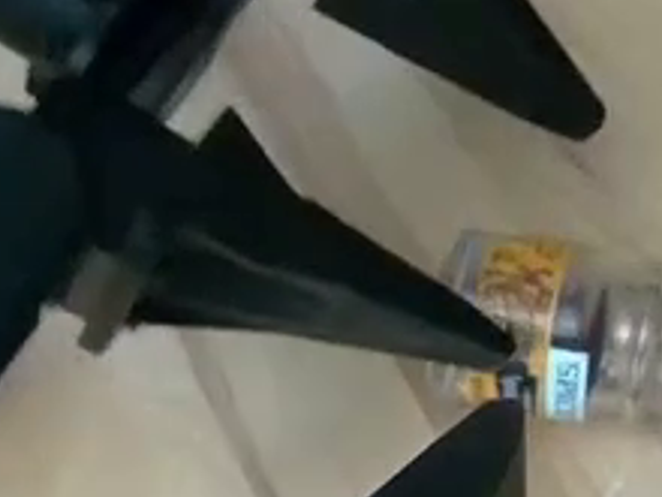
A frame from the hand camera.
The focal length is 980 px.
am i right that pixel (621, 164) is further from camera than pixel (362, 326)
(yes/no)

yes

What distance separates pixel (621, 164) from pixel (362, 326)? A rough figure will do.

11 cm

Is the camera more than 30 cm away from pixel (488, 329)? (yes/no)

no

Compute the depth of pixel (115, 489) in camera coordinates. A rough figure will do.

26 cm

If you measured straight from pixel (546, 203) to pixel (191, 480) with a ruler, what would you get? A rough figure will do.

12 cm

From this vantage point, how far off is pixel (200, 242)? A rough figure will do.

17 cm

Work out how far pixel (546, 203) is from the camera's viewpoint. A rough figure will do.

26 cm

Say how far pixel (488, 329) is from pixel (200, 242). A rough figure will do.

6 cm

